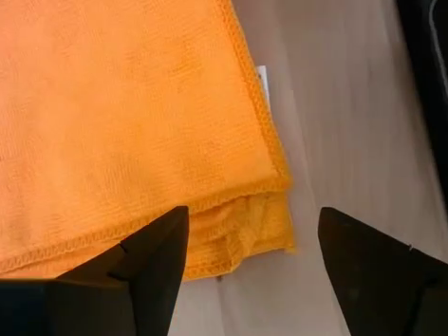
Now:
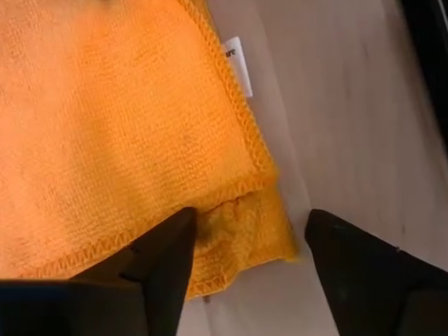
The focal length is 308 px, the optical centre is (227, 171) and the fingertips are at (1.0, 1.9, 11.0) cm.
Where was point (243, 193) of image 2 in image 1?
[263, 191]
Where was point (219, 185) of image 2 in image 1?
[238, 184]
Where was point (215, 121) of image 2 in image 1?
[241, 132]
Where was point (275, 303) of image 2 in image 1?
[276, 285]
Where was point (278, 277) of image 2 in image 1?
[280, 264]
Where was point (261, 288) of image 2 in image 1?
[265, 272]
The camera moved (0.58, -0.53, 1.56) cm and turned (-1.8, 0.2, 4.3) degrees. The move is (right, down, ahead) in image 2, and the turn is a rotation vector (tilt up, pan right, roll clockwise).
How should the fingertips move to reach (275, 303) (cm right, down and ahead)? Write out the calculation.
Same point in image 1: (276, 285)
Lens distortion: small
Corrected for the turn = (276, 285) rotated by (1.8, -0.2, -4.3) degrees = (282, 270)
Shift in y = 270 − 303 = -33 px
Pixels from centre = 270 − 171 = 99 px
Depth = (focal length × move down − pixels from centre × move ahead) / shift = (308 × (-0.53) − 99 × 1.56) / (-33) = (-163.24 − 154.44) / (-33) = -317.68 / (-33) = 9.6 cm
Right of the camera = (x − centre x) × depth / focal length = (275 − 227) × 9.6 / 308 = 1.5 cm
Down from the camera = (y − centre y) × depth / focal length = (303 − 171) × 9.6 / 308 = 4.1 cm
From the fingertips = (right, down, depth) − fingertips = (1.5, 4.1, 9.6) − (1.0, 1.9, 11.0) = (0.5, 2.2, -1.4) cm
If I closed now, would that point be between the fingertips? maybe
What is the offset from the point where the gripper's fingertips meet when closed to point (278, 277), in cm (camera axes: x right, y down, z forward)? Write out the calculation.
Same point in image 1: (280, 264)
Lens distortion: small
Corrected for the turn = (280, 264) rotated by (1.8, -0.2, -4.3) degrees = (285, 249)
Shift in y = 249 − 277 = -28 px
Pixels from centre = 249 − 171 = 78 px
Depth = (focal length × move down − pixels from centre × move ahead) / shift = (308 × (-0.53) − 78 × 1.56) / (-28) = (-163.24 − 121.68) / (-28) = -284.92 / (-28) = 10.2 cm
Right of the camera = (x − centre x) × depth / focal length = (278 − 227) × 10.2 / 308 = 1.7 cm
Down from the camera = (y − centre y) × depth / focal length = (277 − 171) × 10.2 / 308 = 3.5 cm
From the fingertips = (right, down, depth) − fingertips = (1.7, 3.5, 10.2) − (1.0, 1.9, 11.0) = (0.7, 1.6, -0.8) cm
If I closed now, would that point be between the fingertips? maybe
